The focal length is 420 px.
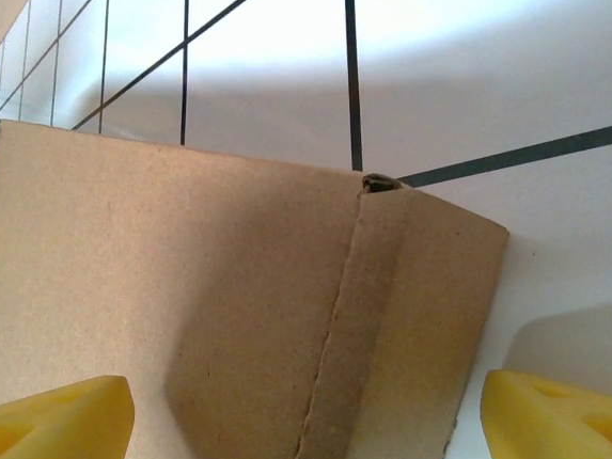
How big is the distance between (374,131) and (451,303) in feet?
0.210

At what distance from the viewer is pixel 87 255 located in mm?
138

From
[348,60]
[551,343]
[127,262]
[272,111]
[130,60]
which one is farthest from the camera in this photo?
[130,60]

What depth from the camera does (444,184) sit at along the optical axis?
0.114m

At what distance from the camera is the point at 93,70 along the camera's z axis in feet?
0.974

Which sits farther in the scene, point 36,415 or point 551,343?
point 551,343

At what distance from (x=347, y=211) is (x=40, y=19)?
476 mm

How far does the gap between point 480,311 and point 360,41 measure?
9.3 centimetres

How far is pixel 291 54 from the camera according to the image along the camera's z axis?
16.1cm

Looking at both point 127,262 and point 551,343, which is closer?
point 551,343

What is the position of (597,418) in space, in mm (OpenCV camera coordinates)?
(48, 32, 70)

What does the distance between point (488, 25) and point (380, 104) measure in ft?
0.114

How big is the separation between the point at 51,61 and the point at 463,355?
0.414 metres

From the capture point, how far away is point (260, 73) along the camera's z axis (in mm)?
171

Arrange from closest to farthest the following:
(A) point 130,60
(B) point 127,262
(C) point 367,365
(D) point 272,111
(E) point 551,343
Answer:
(C) point 367,365 → (E) point 551,343 → (B) point 127,262 → (D) point 272,111 → (A) point 130,60

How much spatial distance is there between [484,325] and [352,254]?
0.053 m

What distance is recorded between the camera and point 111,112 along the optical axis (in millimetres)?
266

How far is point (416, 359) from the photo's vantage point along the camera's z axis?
0.081 meters

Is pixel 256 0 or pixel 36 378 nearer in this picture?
pixel 36 378

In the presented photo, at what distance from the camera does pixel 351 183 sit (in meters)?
0.071

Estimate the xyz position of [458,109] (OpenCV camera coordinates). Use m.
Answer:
(0.041, -0.032, 0.114)

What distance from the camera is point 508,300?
0.099m

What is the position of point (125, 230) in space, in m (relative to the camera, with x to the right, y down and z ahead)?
(-0.053, 0.000, 0.122)
